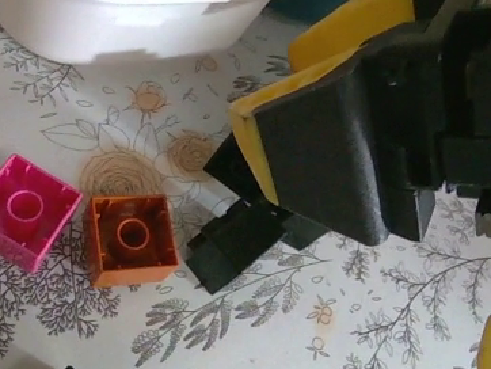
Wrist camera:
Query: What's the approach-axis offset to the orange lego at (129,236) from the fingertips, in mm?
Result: 109 millimeters
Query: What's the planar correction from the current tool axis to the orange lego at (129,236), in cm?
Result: 3.3 centimeters to the left, 5.3 centimeters down
